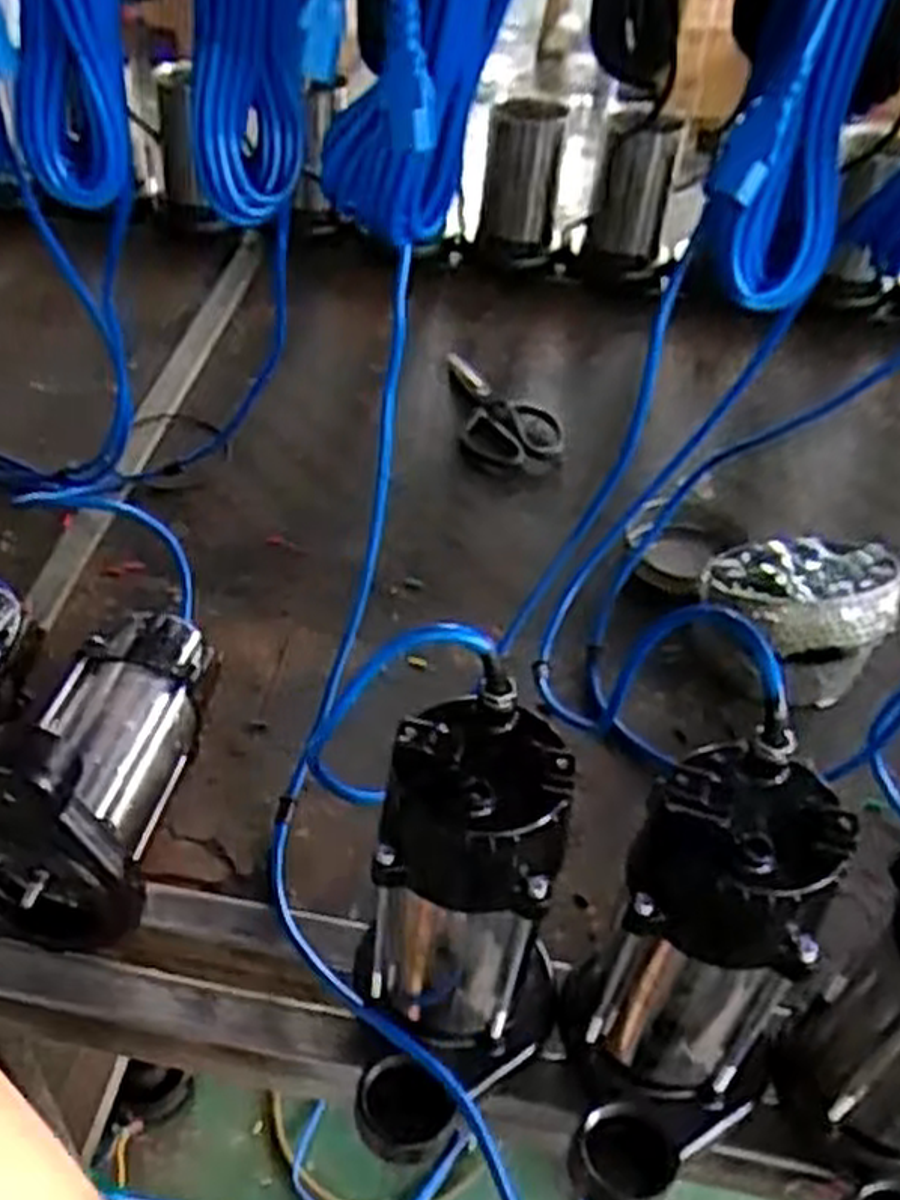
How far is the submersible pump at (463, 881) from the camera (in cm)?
59.2
